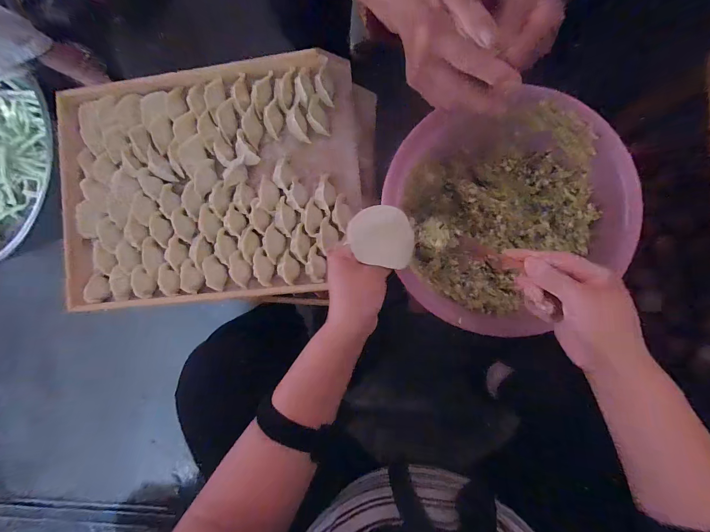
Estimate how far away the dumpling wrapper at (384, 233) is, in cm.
34.5
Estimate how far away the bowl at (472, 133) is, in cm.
43.0
